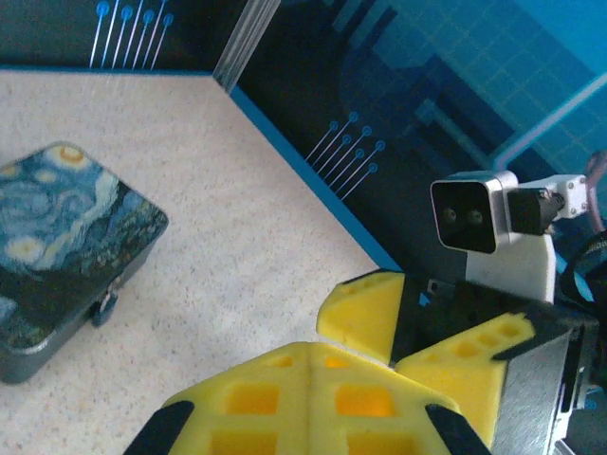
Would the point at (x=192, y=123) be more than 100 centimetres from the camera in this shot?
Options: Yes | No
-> No
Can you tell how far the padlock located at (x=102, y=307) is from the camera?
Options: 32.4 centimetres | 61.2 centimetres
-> 32.4 centimetres
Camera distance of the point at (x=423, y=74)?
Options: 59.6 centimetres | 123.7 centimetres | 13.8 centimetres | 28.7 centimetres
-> 59.6 centimetres
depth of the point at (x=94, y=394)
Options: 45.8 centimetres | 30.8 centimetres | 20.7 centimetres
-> 30.8 centimetres
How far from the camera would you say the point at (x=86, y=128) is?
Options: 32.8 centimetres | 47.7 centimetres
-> 47.7 centimetres
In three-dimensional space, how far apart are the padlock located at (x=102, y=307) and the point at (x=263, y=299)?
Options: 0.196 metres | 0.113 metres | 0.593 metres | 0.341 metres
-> 0.196 metres
